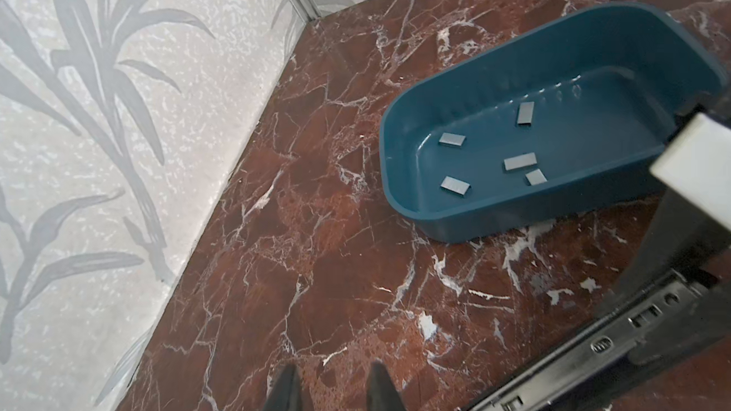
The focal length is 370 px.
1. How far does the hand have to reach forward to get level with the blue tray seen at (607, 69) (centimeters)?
Roughly 29.5 cm ahead of the tips.
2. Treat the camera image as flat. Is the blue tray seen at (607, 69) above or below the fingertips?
In the camera image, the blue tray seen at (607, 69) is above the fingertips.
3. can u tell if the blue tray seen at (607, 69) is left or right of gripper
The answer is right.
